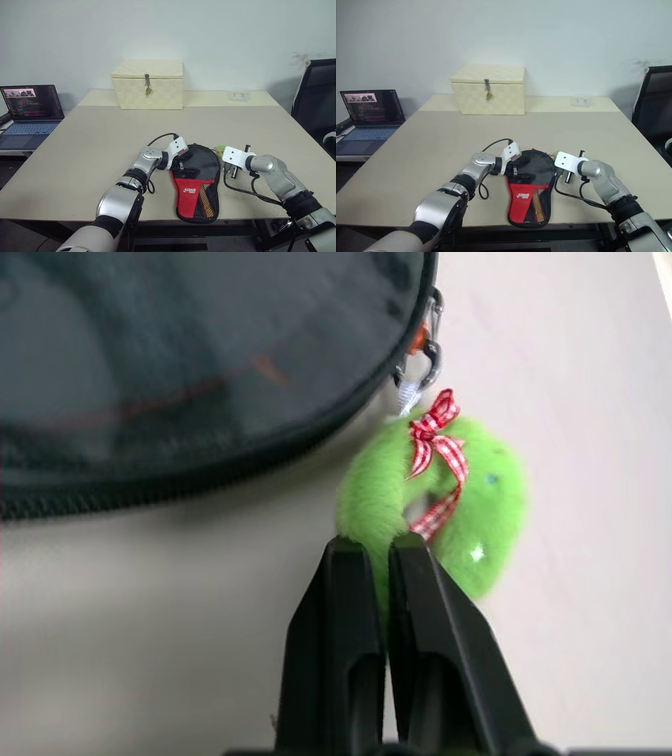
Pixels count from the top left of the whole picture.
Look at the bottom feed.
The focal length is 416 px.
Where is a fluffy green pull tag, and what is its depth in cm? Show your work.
Pixel: (473, 505)
Endpoints: (390, 422), (480, 597)
Size in the image = √((480 − 390)² + (597 − 422)²) = 197 px
Actual size ≈ 5.9 cm
Distance = focal length × actual size / size in the image = 416 × 5.9 / 197 = 12.5 cm
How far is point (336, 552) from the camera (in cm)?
8.0
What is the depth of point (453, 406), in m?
0.119
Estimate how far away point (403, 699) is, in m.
0.070
